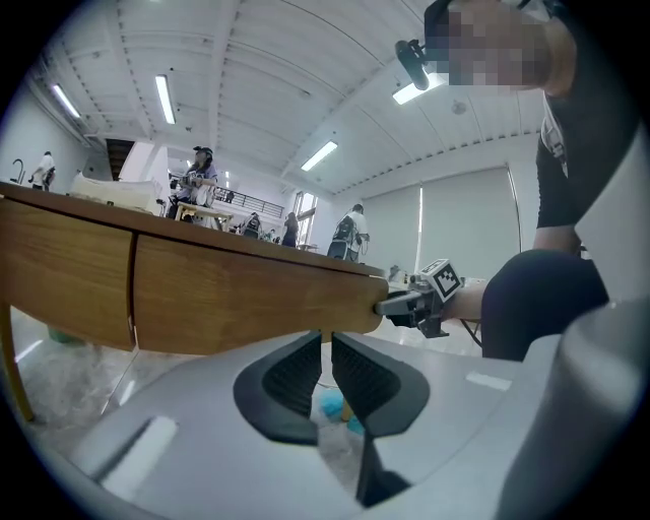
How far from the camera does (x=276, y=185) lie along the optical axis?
5636 mm

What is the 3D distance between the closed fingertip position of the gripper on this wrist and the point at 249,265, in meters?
0.113

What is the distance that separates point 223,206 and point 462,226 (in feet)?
24.463

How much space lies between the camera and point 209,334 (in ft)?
0.467

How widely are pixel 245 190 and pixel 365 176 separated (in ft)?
15.370

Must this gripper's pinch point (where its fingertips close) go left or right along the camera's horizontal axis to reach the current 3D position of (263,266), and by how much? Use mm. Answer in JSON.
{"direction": "left", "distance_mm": 78}

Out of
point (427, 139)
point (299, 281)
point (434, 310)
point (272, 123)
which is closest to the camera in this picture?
point (299, 281)

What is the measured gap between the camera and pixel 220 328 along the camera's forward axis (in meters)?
0.148

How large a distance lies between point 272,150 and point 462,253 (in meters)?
4.495

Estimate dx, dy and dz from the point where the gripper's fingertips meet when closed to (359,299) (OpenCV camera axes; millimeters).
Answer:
(57, 24, 167)

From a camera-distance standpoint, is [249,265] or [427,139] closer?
[249,265]

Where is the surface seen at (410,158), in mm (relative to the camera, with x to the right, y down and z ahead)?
(1817, -2084, 2643)

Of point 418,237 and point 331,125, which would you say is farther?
point 418,237

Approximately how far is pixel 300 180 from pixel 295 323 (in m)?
4.718

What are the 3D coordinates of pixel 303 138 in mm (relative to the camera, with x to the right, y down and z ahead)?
(-434, -2459, 2675)

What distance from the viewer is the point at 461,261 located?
2086 mm

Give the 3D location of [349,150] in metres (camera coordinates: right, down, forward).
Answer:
(0.545, -2.288, 2.860)

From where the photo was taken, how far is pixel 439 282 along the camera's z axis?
0.258m

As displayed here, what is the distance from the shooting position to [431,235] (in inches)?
102.34

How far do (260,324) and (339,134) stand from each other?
10.940ft

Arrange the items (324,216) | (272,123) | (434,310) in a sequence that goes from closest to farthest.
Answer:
(434,310)
(272,123)
(324,216)

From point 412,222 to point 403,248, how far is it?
22.80 inches

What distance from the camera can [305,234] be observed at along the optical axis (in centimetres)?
568.6

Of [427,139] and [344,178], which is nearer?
[427,139]

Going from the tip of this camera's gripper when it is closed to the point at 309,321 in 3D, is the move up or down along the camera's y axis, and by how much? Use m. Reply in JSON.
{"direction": "down", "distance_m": 0.041}

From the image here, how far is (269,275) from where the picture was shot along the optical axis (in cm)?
17.6

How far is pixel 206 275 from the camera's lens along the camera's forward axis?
140 millimetres
